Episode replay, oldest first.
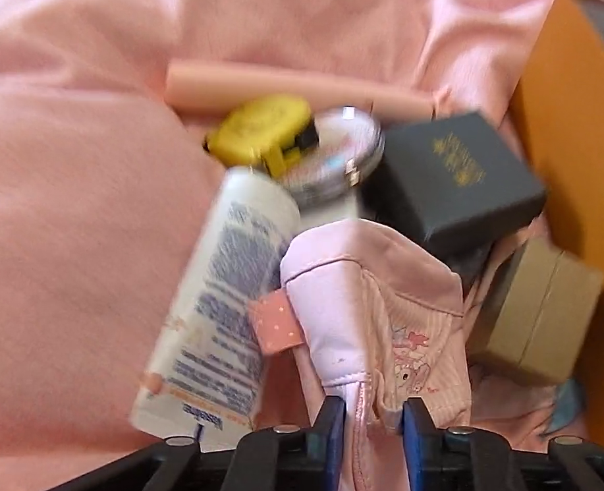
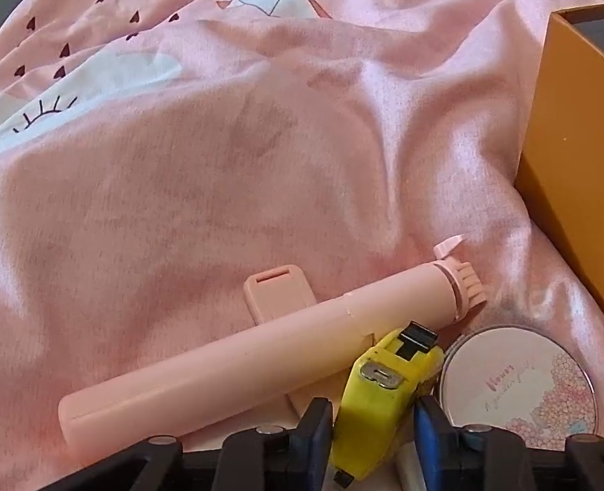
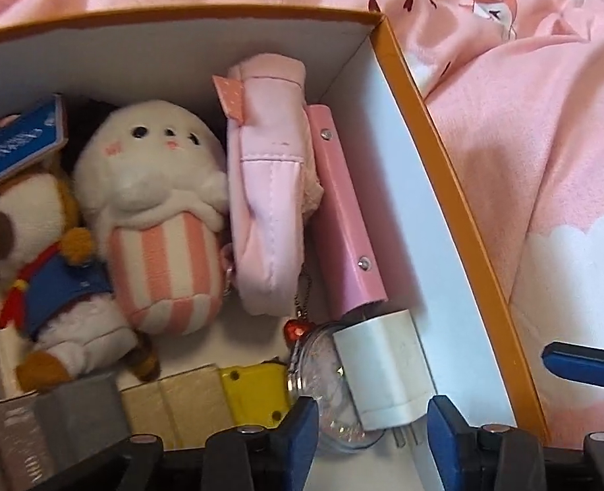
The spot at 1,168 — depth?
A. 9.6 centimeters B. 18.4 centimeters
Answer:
B. 18.4 centimeters
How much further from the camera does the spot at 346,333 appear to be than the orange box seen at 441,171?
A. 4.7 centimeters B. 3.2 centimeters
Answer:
B. 3.2 centimeters
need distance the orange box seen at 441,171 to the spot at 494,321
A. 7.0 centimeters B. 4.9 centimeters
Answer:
A. 7.0 centimeters
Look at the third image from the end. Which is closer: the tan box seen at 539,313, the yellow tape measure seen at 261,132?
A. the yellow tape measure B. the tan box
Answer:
B. the tan box
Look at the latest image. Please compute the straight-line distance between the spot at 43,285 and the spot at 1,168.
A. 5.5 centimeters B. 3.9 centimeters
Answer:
A. 5.5 centimeters
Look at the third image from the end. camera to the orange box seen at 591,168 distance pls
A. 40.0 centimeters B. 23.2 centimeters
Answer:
B. 23.2 centimeters
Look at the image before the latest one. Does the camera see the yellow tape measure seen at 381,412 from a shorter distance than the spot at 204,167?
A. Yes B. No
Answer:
A. Yes
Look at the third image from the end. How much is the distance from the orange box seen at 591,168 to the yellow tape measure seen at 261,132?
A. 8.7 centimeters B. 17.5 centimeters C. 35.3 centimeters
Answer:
B. 17.5 centimeters
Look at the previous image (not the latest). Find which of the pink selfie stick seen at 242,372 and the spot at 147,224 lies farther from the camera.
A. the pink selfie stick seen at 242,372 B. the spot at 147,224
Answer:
B. the spot at 147,224
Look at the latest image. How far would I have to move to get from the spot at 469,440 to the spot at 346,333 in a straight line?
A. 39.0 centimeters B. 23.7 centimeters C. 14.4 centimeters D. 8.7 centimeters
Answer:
C. 14.4 centimeters
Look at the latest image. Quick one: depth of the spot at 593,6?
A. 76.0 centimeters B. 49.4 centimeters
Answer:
B. 49.4 centimeters
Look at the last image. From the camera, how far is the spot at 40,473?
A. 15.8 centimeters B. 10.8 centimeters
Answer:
A. 15.8 centimeters
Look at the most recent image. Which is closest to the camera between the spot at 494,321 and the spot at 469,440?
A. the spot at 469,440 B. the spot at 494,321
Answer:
A. the spot at 469,440
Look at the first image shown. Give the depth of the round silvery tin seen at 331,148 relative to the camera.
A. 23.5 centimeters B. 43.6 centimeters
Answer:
A. 23.5 centimeters
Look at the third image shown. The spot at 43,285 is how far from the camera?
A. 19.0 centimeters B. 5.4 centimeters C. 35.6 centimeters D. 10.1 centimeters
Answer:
A. 19.0 centimeters
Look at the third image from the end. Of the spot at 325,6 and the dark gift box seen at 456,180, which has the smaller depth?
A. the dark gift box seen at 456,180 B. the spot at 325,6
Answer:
A. the dark gift box seen at 456,180
